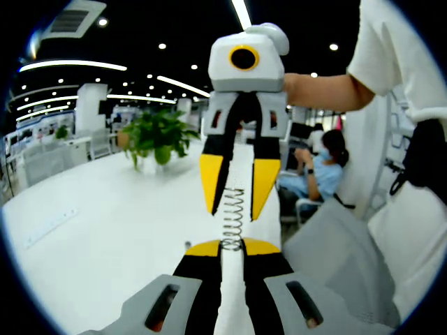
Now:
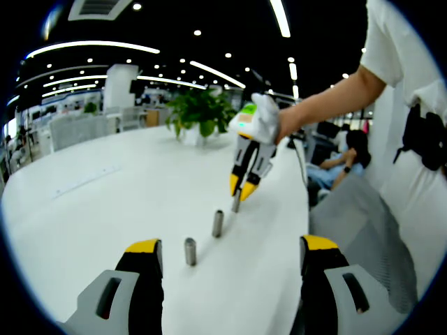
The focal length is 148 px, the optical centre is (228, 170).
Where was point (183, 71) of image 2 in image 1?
[151, 87]
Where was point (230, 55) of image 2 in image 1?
[196, 67]
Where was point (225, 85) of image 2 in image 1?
[194, 97]
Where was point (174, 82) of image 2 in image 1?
[144, 99]
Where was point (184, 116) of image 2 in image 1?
[138, 143]
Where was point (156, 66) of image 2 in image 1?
[125, 84]
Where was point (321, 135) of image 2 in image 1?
[294, 137]
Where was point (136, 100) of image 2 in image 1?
[107, 121]
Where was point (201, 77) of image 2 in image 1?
[169, 91]
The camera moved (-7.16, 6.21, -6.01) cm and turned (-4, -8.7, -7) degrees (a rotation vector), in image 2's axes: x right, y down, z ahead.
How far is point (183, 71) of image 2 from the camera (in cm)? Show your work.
Same point in image 1: (151, 87)
Lens distortion: too large to triangulate
Depth by eye ~ 497.0 cm
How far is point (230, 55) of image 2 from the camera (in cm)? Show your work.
Same point in image 1: (196, 67)
Lens distortion: too large to triangulate
Depth by eye ~ 351.0 cm
